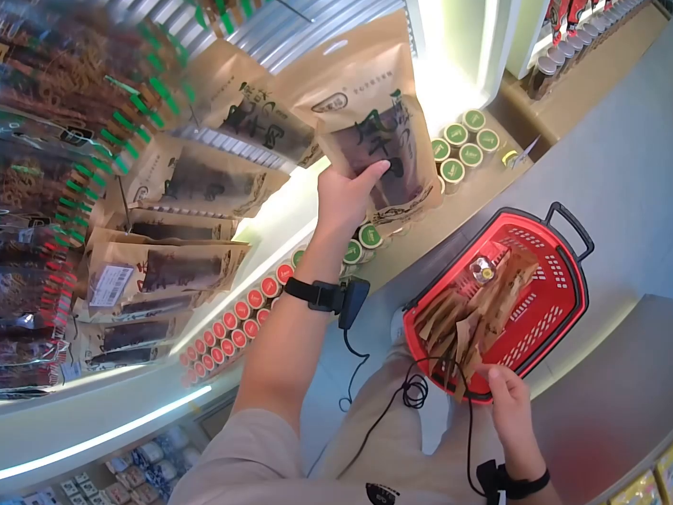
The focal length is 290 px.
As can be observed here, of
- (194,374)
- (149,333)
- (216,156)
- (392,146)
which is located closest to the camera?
(392,146)

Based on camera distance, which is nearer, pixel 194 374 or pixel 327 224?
pixel 327 224

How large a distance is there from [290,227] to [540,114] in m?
0.776

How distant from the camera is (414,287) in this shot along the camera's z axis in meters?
1.107

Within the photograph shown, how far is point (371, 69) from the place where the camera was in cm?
23.7

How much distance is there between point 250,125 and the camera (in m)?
0.377

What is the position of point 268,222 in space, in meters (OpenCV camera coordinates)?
(-0.181, -0.079, 0.765)

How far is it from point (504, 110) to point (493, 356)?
29.14 inches

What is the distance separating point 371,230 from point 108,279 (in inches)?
19.75

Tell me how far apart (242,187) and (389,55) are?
386 millimetres

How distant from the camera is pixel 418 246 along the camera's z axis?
0.753 metres

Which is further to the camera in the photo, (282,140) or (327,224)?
(282,140)

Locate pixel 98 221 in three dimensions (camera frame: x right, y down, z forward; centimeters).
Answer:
(-37.3, -4.7, 34.6)

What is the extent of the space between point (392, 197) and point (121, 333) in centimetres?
65.3

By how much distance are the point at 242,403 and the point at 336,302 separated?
17.7 centimetres

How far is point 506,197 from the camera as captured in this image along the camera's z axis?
3.245ft

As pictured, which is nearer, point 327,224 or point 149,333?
point 327,224

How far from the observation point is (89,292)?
1.032 feet

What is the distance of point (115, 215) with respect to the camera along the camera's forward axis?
0.376 meters

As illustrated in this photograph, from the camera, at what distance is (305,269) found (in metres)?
0.365

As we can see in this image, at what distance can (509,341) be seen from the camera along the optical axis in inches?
30.98

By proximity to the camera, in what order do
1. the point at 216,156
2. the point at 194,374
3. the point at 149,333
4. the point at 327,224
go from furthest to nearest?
the point at 194,374 > the point at 149,333 > the point at 216,156 > the point at 327,224

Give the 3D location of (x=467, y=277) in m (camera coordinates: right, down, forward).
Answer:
(0.478, 0.091, 0.995)
